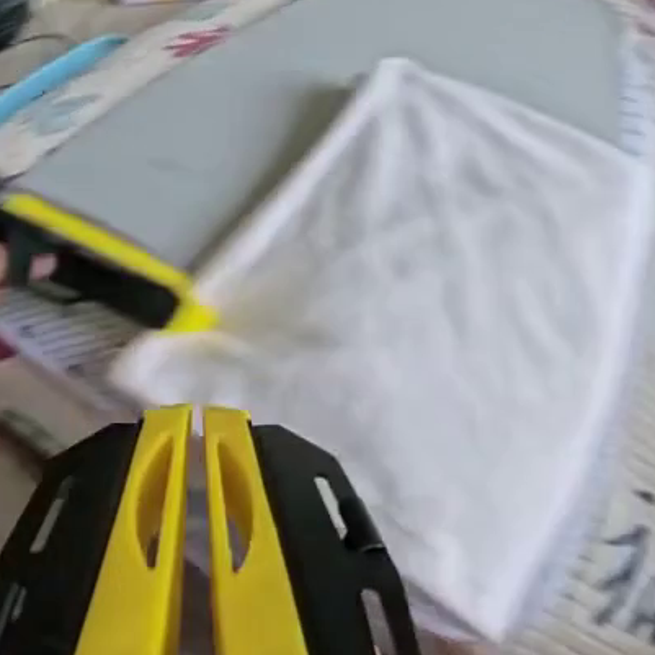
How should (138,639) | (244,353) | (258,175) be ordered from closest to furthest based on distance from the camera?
(138,639) < (244,353) < (258,175)

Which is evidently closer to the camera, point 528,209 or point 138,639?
point 138,639

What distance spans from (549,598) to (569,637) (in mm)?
48

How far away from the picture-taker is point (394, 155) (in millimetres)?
411

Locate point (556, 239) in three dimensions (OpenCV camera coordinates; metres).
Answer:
(0.212, -0.087, 0.413)

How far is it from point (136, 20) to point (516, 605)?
91.78 inches

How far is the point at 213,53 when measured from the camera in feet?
1.54

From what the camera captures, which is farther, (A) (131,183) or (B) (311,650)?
(A) (131,183)

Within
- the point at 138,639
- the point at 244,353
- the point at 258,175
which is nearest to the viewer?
the point at 138,639

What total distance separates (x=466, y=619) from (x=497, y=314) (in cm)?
21.3

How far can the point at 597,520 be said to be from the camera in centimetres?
31.9

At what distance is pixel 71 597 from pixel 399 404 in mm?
252

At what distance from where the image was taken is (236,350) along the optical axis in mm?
288

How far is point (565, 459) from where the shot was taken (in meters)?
0.32

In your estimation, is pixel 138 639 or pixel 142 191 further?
pixel 142 191

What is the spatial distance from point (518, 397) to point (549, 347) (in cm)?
5.9

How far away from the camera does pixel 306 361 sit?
0.29m

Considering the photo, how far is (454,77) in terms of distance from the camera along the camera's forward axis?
1.938ft

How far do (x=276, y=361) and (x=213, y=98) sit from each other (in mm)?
290

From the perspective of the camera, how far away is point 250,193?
0.36 meters

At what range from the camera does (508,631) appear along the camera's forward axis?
0.933 feet

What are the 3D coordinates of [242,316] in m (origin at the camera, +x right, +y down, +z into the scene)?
(-0.055, -0.008, 0.301)

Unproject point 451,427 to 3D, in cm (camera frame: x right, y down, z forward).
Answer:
(8.2, 6.1, 29.6)
